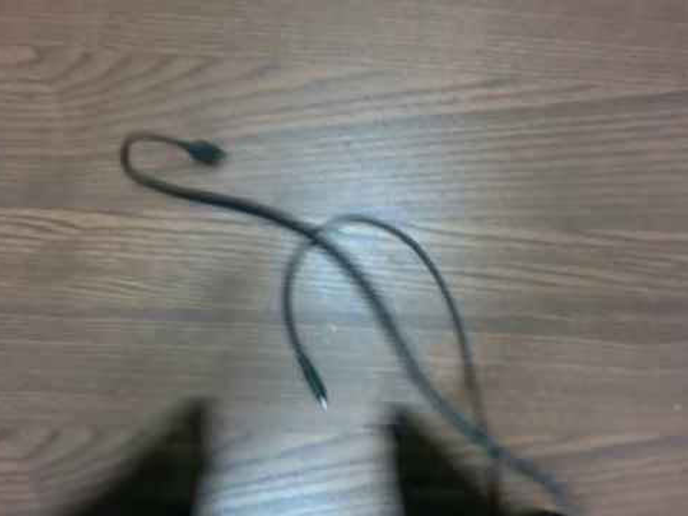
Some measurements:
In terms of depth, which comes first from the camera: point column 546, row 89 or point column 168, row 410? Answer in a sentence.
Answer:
Of point column 546, row 89 and point column 168, row 410, the lower depth value goes to point column 168, row 410.
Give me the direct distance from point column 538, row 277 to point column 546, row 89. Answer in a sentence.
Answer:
The distance of point column 538, row 277 from point column 546, row 89 is about 0.152 m.
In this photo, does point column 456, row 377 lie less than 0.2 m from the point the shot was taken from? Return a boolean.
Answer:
False
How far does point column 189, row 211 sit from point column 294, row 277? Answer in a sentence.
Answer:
Going straight from point column 294, row 277 to point column 189, row 211 covers 0.093 m.
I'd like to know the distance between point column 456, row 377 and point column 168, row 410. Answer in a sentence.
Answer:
The 3D distance between point column 456, row 377 and point column 168, row 410 comes to 0.221 m.
